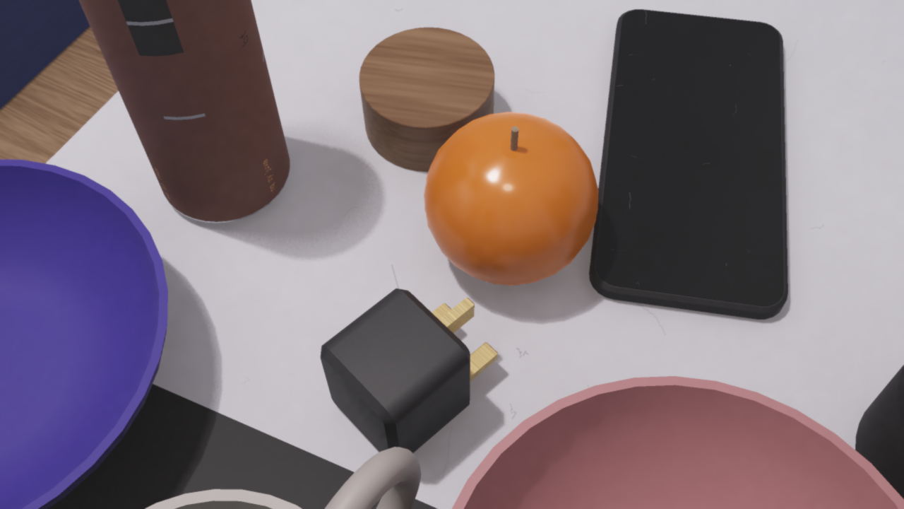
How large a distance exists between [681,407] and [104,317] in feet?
0.686

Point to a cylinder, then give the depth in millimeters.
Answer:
(423, 92), 391 millimeters

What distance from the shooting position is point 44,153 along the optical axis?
1342 mm

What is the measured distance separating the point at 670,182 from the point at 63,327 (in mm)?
240

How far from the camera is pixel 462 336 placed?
1.193 feet

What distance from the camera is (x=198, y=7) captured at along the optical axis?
301 mm

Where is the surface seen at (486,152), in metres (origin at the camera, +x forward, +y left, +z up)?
(0.337, -0.012, 0.035)

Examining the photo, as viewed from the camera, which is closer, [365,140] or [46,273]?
[46,273]

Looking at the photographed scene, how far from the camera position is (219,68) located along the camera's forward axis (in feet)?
1.062

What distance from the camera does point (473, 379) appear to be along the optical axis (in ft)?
1.161

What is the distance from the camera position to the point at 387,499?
295 mm

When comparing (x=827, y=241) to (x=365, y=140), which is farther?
(x=365, y=140)

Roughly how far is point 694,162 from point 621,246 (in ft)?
0.173

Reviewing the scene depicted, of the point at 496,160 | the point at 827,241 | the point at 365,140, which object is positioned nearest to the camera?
the point at 496,160

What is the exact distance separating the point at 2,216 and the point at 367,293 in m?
0.142

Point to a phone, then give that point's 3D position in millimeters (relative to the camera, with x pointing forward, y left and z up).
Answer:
(693, 167), at (395, -98, 35)

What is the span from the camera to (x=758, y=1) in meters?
0.458

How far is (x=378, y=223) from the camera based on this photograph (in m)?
0.392

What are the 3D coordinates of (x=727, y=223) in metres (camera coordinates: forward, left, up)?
(0.380, -0.107, 0.012)
